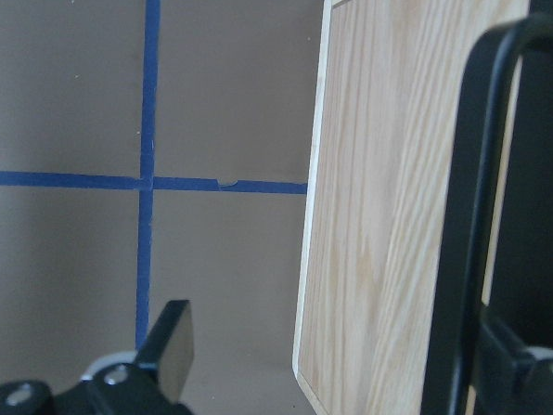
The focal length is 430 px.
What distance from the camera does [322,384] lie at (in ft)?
1.12

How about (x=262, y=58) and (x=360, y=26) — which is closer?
(x=360, y=26)

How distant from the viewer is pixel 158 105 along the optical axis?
0.32 m

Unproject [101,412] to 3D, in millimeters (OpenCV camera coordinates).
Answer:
(-35, 41, 89)

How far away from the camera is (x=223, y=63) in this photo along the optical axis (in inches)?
12.98

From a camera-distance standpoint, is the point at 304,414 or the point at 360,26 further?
the point at 304,414

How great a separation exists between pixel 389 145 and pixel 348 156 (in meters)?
0.05

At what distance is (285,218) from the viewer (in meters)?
0.37

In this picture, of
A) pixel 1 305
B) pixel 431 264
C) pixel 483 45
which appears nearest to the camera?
pixel 483 45

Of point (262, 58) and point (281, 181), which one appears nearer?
point (262, 58)

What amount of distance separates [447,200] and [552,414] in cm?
6.7

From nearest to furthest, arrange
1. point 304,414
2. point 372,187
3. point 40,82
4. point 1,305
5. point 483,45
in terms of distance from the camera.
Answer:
point 483,45, point 372,187, point 40,82, point 1,305, point 304,414

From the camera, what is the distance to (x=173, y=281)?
1.164ft

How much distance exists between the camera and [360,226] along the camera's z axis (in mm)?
287

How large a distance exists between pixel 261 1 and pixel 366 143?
0.467 feet

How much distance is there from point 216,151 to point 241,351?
0.18 metres

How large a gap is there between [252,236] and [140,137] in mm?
118

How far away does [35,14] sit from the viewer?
0.29m

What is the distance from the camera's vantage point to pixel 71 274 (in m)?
0.33

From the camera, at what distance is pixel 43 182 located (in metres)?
0.31

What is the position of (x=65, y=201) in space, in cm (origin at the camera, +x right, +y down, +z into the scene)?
(-15.3, -0.5, 31.9)

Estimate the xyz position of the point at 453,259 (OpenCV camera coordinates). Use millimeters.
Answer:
(53, 16, 129)

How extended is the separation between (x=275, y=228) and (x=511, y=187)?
9.75 inches
